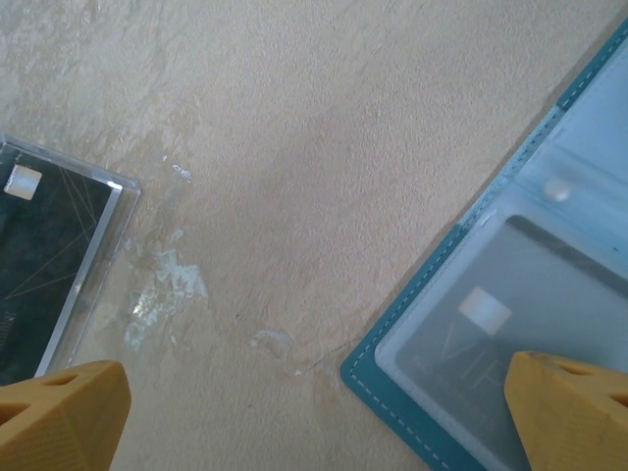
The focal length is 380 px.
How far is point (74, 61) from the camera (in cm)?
19.4
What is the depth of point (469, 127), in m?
0.120
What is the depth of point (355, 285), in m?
0.123
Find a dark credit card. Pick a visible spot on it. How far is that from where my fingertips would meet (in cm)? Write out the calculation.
Where the fingertips would meet: at (313, 372), depth: about 9.4 cm
Dark credit card: at (491, 325), depth: about 10.1 cm
Ahead = object depth - fingertip depth = 10.1 - 9.4 = 0.7 cm
Right of the fingertips: about 4.7 cm
Down from the fingertips: about -1.0 cm
Distance = sqrt(ahead^2 + right^2 + down^2) = sqrt(0.7^2 + 4.7^2 + (-1.0)^2) = 4.9 cm
